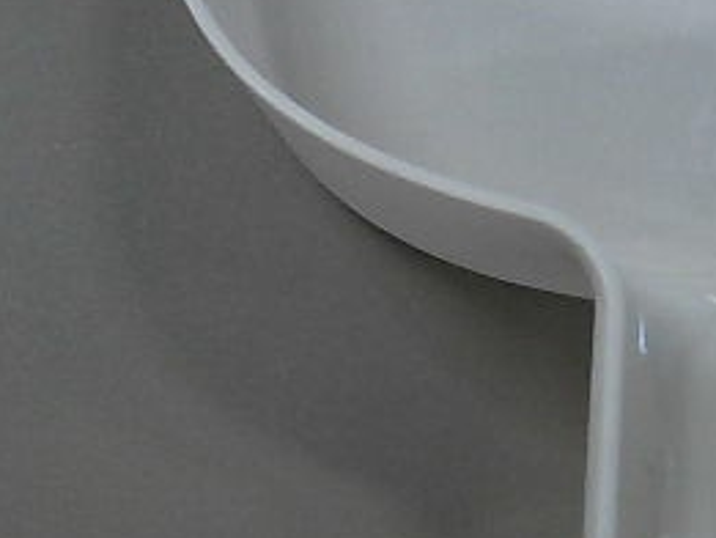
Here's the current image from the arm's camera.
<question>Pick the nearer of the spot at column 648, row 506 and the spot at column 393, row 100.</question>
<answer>The spot at column 648, row 506</answer>
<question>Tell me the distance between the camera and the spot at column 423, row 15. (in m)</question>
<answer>0.301 m</answer>
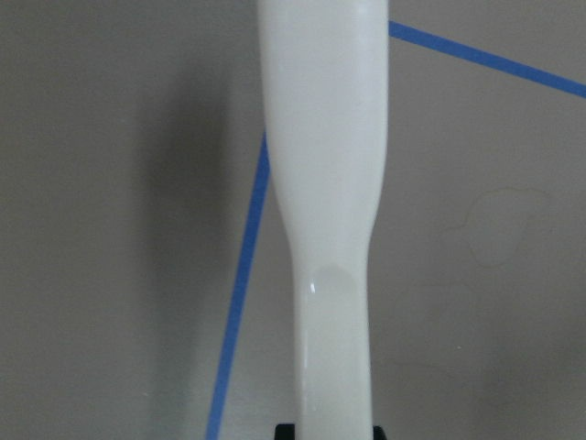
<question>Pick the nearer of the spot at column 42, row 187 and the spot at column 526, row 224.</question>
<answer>The spot at column 42, row 187</answer>
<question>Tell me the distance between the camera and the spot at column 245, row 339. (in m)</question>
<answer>0.324 m</answer>
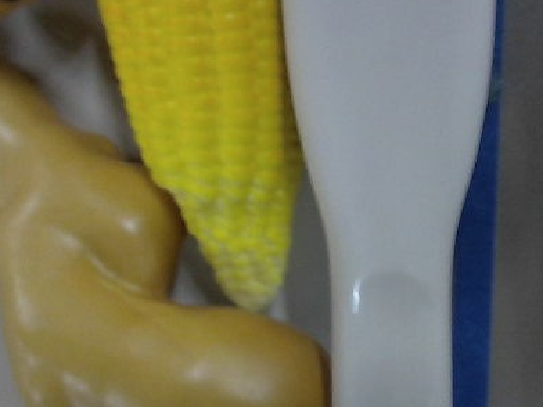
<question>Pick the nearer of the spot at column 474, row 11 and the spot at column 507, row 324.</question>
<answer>The spot at column 474, row 11</answer>
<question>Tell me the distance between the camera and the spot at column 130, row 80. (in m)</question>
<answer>0.127 m</answer>
